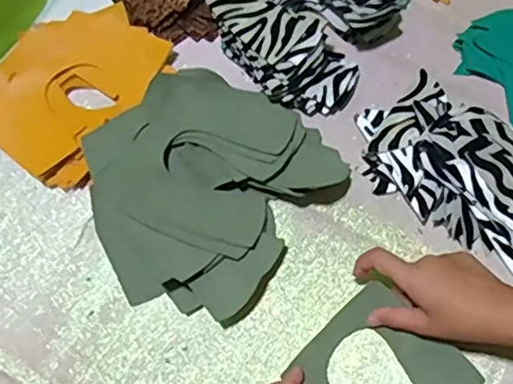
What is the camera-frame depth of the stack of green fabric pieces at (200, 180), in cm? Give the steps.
Opposite edges: (283, 107), (130, 303)
Actual size across the view: about 23.0 cm
Apparent size = sqrt((283 - 130)^2 + (303 - 107)^2) = 249 px
Focal length: about 590 px
Distance = focal length * actual size / apparent size = 590 * 23.0 / 249 = 54.5 cm
